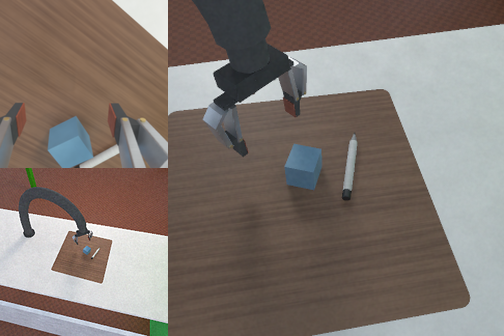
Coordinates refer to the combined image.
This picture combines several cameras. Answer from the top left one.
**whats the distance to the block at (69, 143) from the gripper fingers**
5.1 cm

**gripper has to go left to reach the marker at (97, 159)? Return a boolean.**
false

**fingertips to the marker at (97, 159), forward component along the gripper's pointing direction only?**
4.4 cm

